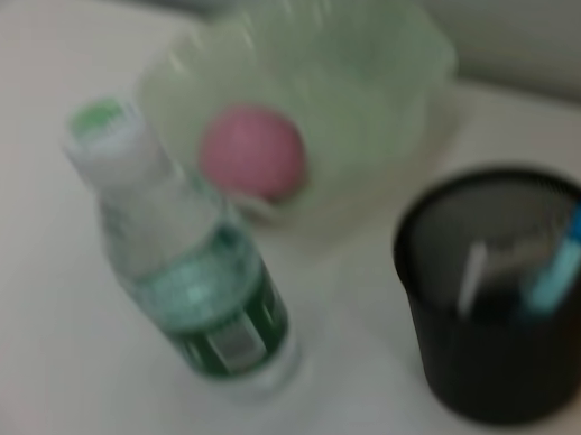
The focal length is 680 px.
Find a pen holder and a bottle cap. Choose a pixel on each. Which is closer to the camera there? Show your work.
Pen holder: pixel (499, 370), depth ~ 27.5 cm
Bottle cap: pixel (111, 145), depth ~ 23.3 cm
Compare the depths: 23.3 < 27.5
Answer: bottle cap
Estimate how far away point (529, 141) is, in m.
0.430
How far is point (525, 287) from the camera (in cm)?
25.1
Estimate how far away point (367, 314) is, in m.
0.376
